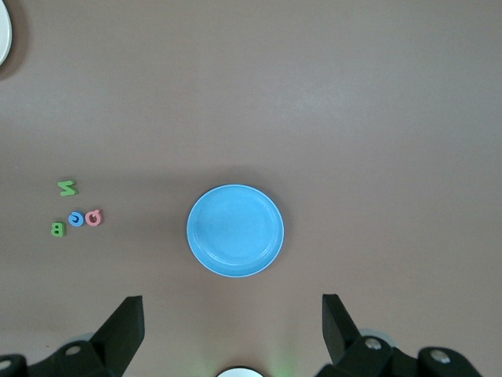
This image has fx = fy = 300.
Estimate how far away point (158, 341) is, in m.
0.70
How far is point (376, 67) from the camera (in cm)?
57.4
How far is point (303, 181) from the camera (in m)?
0.62
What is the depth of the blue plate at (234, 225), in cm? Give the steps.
Actual size ≈ 19.7 cm
Opposite edges: (187, 230), (283, 230)
Apparent size = 283 - 187 = 96 px
Depth = focal length · actual size / apparent size = 300 · 19.7 / 96 = 61.6 cm
